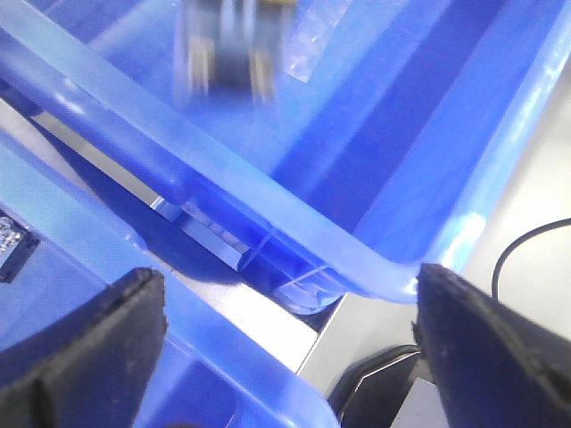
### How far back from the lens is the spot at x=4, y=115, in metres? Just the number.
0.310

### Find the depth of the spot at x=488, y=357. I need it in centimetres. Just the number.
8.1

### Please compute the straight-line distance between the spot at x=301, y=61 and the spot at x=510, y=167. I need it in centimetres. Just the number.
23.4

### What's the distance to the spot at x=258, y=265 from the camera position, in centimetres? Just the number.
28.6

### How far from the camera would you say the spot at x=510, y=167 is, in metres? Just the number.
0.200

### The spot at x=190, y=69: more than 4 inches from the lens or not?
Yep

